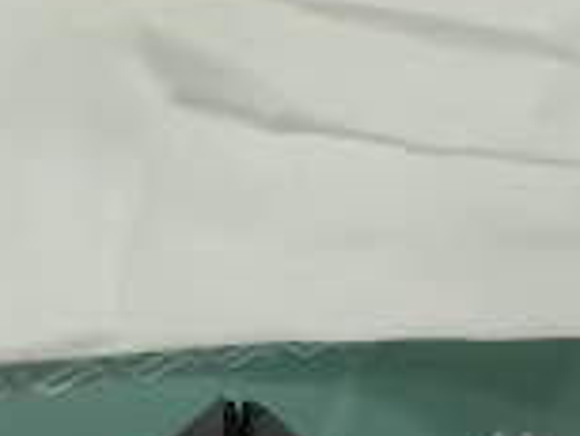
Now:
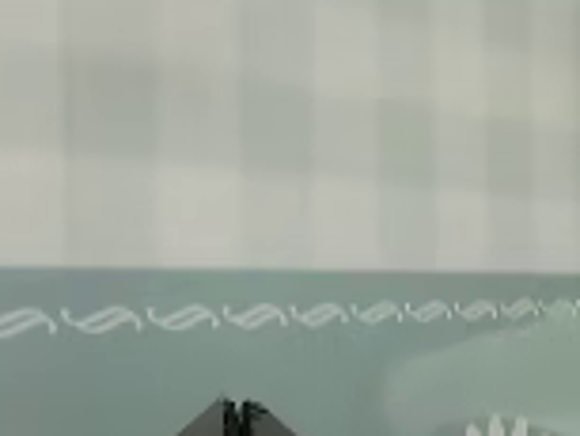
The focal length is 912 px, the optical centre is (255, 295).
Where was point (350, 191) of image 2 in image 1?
[349, 202]
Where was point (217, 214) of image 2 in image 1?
[197, 243]
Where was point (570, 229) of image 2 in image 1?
out of view
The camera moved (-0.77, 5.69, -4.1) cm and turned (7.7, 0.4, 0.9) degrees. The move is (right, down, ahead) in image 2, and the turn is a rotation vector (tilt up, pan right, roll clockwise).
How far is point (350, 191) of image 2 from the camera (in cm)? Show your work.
In image 1: (349, 202)
Lens distortion: small
With the camera's turn undone = (349, 202) rotated by (-7.7, -0.4, -0.9) degrees = (342, 324)
Disparity in y = 324 − 191 = 133 px
Pixels from centre = 324 − 295 = 29 px
Depth = (focal length × move down − pixels from centre × move ahead) / disparity = (912 × 5.69 − 29 × (-4.1)) / 133 = (5189.28 − (-118.9)) / 133 = 5308.18 / 133 = 39.9 cm
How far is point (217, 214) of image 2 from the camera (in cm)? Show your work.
In image 1: (197, 243)
Lens distortion: small
With the camera's turn undone = (197, 243) rotated by (-7.7, -0.4, -0.9) degrees = (191, 367)
Disparity in y = 367 − 214 = 153 px
Pixels from centre = 367 − 295 = 72 px
Depth = (focal length × move down − pixels from centre × move ahead) / disparity = (912 × 5.69 − 72 × (-4.1)) / 153 = (5189.28 − (-295.2)) / 153 = 5484.48 / 153 = 35.8 cm
